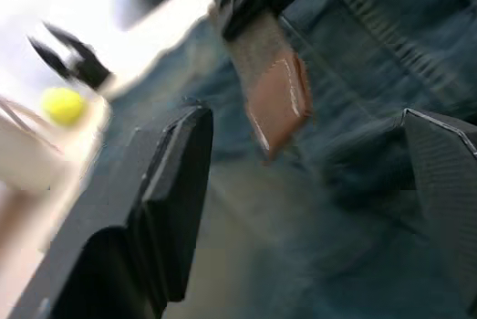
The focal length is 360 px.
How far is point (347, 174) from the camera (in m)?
0.18
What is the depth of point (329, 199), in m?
0.18
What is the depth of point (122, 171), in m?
0.06
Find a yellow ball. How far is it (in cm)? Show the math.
Pixel: (63, 103)
Edges: (52, 119), (71, 90)
Size in the image = sqrt((71 - 52)^2 + (119 - 90)^2) = 35 px
Physical size: about 6.0 cm
Distance = focal length * physical size / size in the image = 360 * 6.0 / 35 = 61.7 cm
